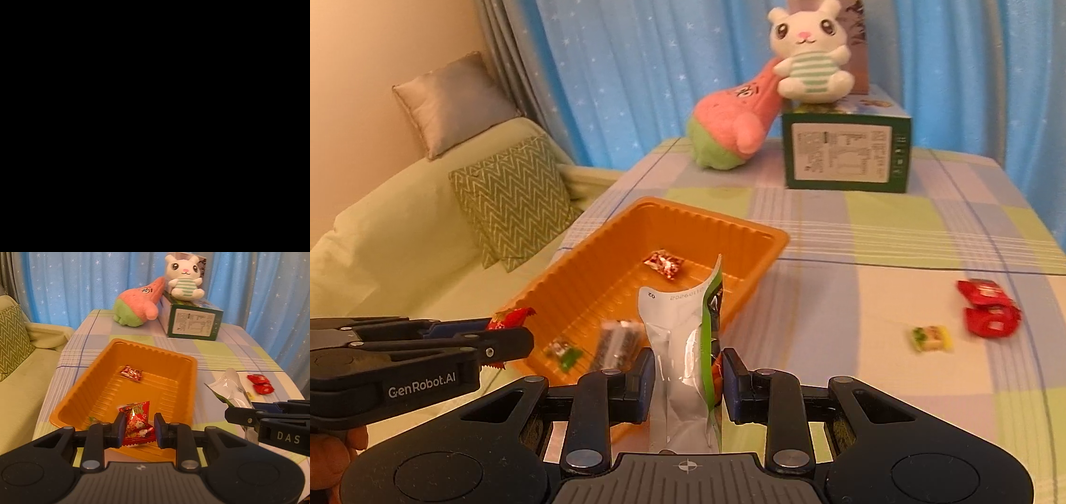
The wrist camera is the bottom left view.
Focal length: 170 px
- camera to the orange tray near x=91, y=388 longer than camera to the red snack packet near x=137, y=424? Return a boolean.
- True
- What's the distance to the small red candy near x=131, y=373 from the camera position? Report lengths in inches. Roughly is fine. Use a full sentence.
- The z-distance from the camera to the small red candy near x=131, y=373 is 16 in.
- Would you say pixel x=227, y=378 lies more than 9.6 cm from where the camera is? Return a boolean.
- True
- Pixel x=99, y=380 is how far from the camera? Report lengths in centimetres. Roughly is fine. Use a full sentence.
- Seen from the camera, pixel x=99, y=380 lies at a depth of 34 cm.
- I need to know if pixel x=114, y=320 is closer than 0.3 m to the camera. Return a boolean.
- False
